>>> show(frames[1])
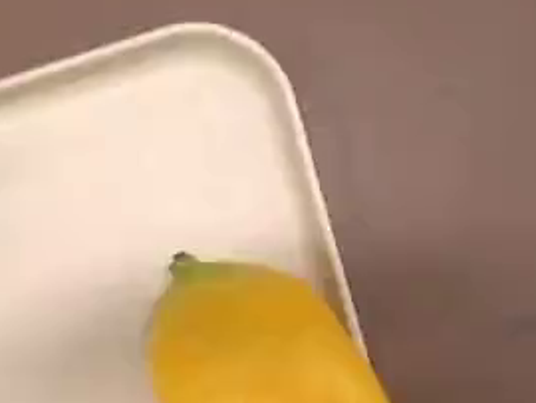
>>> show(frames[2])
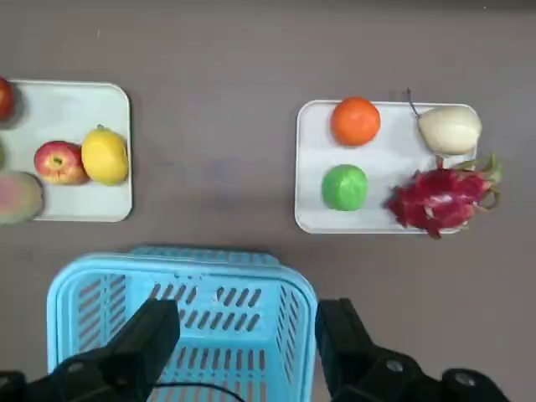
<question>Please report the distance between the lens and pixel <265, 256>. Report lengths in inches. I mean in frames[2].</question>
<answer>20.9</answer>
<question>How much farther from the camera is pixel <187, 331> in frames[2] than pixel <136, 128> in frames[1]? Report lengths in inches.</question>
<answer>12.5</answer>
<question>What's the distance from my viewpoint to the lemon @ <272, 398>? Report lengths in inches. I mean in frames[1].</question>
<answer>7.7</answer>
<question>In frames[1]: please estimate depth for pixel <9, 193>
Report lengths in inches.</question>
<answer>10.0</answer>
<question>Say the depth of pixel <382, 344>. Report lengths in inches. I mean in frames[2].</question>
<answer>23.6</answer>
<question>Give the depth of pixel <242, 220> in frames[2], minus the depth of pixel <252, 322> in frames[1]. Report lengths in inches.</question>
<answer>13.7</answer>
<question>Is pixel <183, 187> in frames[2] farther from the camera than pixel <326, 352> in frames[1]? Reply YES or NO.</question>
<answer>YES</answer>
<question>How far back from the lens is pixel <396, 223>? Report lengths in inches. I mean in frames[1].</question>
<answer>10.4</answer>
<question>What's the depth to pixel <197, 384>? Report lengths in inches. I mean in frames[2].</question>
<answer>18.7</answer>
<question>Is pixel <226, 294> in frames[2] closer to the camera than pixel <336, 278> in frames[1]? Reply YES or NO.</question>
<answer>NO</answer>
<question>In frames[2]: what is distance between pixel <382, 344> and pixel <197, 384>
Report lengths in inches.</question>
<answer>13.4</answer>
